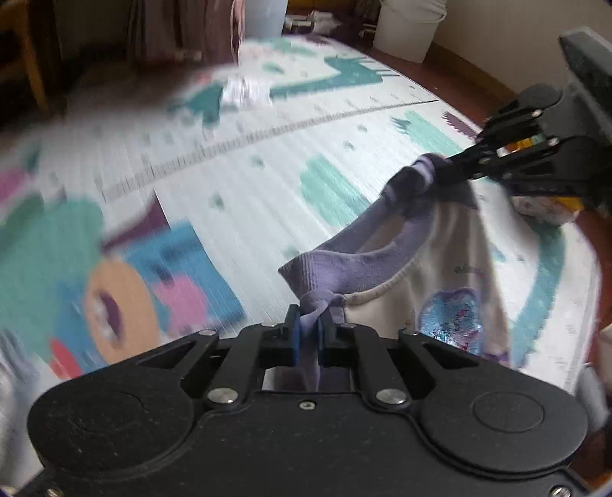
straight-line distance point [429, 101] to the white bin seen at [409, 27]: 59.8 cm.
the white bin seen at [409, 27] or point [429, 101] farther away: The white bin seen at [409, 27].
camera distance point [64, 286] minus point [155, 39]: -26.1 cm.
